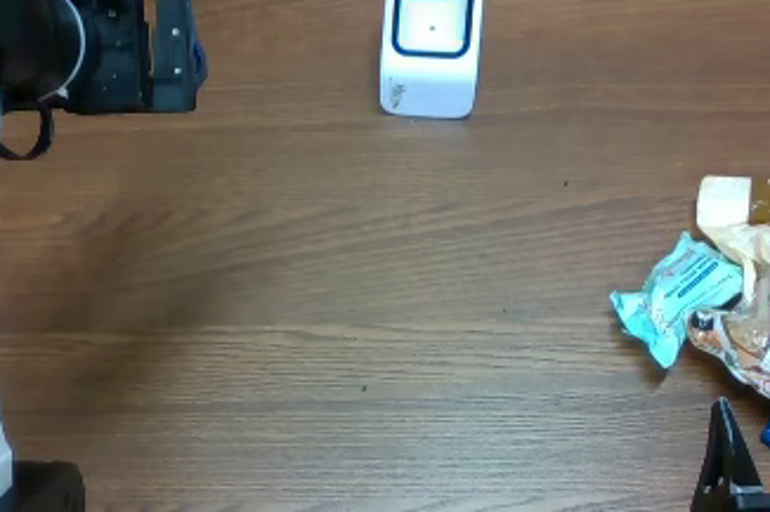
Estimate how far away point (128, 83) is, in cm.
58.2
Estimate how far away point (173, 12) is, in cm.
60.0
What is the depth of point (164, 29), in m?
0.60
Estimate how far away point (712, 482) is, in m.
0.73
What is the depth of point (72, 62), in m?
0.56
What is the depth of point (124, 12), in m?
0.58
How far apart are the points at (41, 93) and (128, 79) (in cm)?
4.8
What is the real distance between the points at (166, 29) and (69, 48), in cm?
6.8
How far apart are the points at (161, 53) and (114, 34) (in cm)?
2.9
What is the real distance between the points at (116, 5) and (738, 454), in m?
0.47
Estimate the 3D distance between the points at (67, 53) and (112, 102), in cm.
4.5
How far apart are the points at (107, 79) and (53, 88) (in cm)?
3.5
